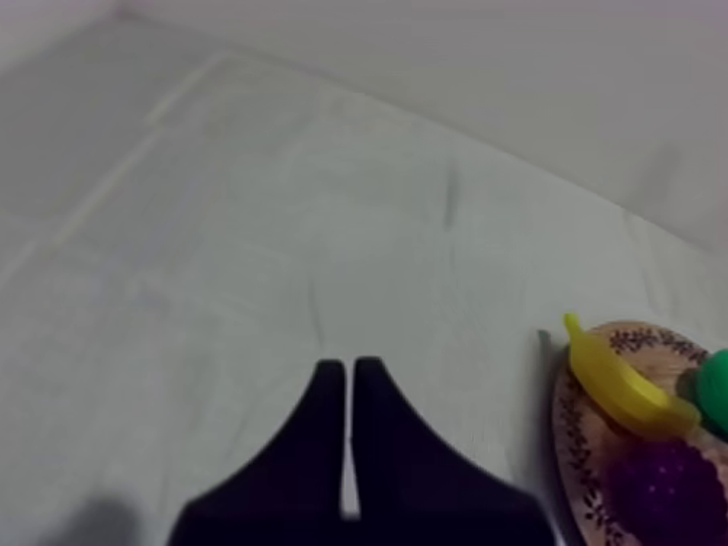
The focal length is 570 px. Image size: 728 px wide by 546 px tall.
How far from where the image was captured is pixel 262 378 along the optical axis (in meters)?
0.335

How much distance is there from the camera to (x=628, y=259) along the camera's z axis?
0.587 meters

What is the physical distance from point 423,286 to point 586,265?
0.210 m

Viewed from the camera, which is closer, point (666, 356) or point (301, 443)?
point (301, 443)

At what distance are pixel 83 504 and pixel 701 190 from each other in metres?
0.750

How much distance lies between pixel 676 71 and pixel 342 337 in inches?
19.97

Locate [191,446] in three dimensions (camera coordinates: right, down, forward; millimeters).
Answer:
(-95, 96, 289)

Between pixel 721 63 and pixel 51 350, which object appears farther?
pixel 721 63

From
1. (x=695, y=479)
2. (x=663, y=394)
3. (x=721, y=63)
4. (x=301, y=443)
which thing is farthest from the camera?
(x=721, y=63)

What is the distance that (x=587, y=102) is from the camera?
60.4cm

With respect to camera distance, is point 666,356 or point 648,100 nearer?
point 666,356

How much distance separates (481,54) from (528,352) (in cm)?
35.7

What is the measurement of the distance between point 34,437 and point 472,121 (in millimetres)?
566

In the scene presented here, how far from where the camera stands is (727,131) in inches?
23.03

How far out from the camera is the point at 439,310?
425 millimetres

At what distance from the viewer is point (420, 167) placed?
566 millimetres

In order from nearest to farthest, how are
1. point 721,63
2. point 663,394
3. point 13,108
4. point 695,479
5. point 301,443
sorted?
point 301,443, point 695,479, point 663,394, point 13,108, point 721,63

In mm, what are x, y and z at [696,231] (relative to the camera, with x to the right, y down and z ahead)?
(465, -58, 685)

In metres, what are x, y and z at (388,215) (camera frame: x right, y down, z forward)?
(0.022, -0.050, 0.492)

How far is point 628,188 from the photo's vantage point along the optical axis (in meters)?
0.659

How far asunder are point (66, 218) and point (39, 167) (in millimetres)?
72

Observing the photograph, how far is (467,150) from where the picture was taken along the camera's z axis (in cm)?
63.0

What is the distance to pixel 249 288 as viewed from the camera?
15.10 inches
